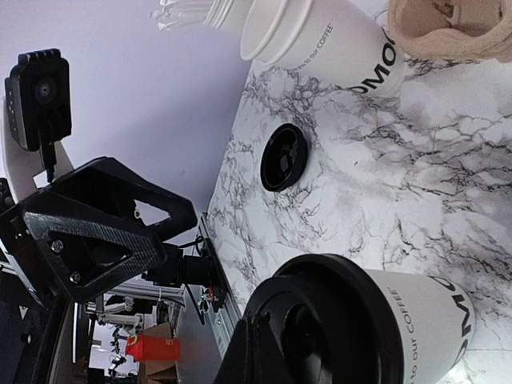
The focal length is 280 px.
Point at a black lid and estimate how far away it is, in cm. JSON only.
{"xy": [285, 154], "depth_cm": 36.9}
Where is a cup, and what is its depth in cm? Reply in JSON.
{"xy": [324, 39], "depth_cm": 16.8}
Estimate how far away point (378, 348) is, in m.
0.068
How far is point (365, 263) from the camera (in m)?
0.210
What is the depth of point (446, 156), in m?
0.156
